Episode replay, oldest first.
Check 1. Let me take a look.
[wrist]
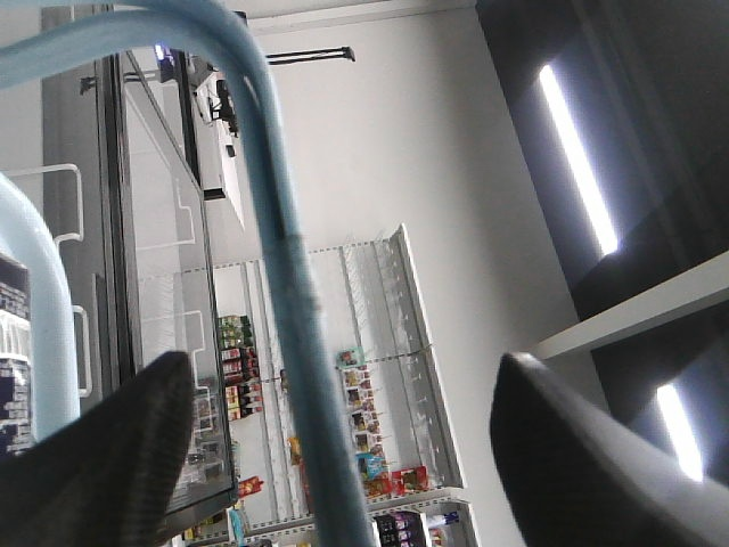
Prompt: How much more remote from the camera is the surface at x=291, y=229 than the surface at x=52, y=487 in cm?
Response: approx. 3.8 cm

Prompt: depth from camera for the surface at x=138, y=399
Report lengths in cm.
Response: approx. 9.1 cm

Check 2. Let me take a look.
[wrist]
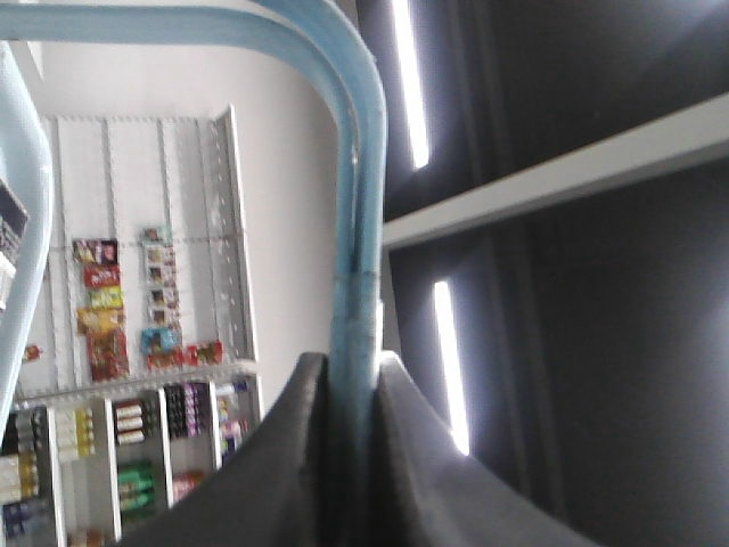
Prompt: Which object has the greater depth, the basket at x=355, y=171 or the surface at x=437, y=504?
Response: the basket at x=355, y=171

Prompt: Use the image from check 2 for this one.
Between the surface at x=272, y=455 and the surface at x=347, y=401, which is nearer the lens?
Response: the surface at x=272, y=455

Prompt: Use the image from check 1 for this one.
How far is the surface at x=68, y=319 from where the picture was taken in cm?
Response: approx. 24.2 cm

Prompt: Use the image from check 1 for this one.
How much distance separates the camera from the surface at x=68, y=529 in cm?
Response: approx. 6.7 cm

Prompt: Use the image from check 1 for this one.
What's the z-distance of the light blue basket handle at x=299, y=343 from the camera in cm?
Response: approx. 9.8 cm

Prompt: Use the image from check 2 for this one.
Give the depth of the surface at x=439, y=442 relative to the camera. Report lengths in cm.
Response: approx. 8.3 cm

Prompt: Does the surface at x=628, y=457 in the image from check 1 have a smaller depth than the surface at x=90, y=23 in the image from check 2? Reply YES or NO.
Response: YES

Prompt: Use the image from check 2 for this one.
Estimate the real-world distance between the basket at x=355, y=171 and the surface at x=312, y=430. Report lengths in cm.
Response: approx. 5.8 cm

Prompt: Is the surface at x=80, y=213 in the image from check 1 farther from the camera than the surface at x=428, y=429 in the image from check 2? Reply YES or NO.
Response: YES

